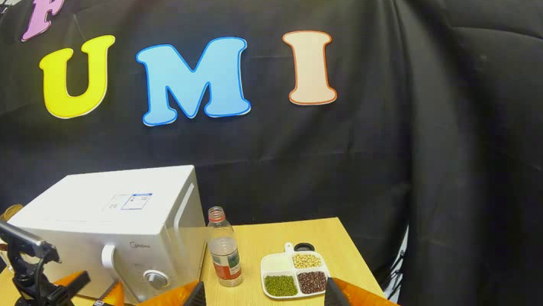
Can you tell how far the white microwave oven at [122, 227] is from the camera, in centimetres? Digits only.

29.9

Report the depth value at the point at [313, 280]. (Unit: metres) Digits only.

0.449

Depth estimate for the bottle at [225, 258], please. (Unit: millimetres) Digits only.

428

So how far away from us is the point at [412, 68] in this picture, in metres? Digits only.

0.689

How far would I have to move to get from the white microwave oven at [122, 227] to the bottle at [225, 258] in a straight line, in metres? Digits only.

0.215

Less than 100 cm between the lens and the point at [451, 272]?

yes

